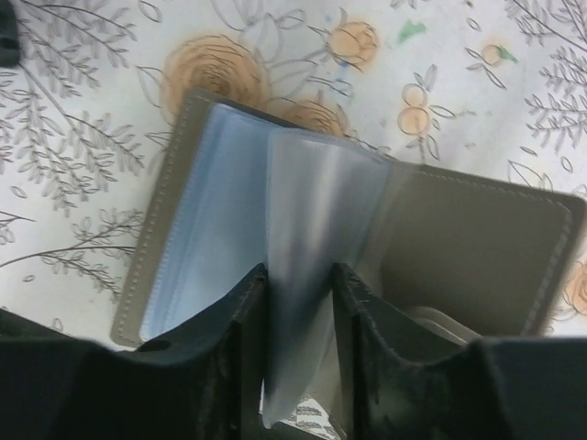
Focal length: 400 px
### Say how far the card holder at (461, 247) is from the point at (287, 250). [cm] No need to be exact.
roughly 5 cm

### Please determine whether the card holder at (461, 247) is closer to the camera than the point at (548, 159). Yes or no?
Yes

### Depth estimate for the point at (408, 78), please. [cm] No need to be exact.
It's about 16 cm away.

